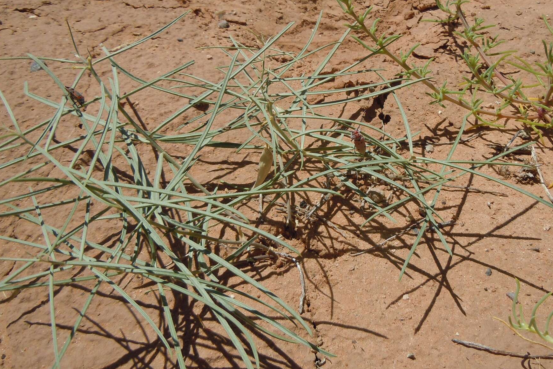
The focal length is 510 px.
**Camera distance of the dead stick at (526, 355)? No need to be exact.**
~0.30 m.

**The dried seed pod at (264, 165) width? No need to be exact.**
~0.01 m.

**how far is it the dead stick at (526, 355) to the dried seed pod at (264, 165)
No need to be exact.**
~0.20 m.

